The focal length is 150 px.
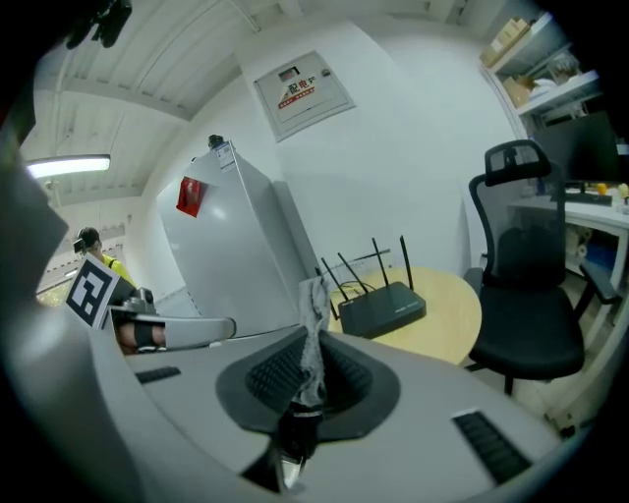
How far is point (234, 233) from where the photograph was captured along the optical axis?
554 mm

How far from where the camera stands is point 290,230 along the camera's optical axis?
1.076 meters

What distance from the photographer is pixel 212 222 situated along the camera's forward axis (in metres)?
0.548

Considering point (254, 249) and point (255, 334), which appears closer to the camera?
point (254, 249)

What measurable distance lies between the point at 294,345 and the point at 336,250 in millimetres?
764

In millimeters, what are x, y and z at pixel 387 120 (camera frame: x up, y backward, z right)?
(699, -598, 389)

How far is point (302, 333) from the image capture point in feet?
0.316

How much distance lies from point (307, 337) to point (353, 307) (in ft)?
1.386

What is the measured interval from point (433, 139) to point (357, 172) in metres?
0.490

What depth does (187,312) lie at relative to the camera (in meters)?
0.648

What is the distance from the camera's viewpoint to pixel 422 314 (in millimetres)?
350

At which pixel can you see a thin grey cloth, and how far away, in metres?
(314,309), 0.110 metres

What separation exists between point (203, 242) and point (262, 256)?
291 millimetres

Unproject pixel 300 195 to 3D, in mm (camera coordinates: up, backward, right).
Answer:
(313, -804, -85)

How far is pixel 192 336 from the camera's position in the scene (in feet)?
0.382

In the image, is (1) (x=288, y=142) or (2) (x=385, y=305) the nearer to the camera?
(2) (x=385, y=305)

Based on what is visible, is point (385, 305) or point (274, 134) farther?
point (274, 134)

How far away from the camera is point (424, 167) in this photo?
2.036ft
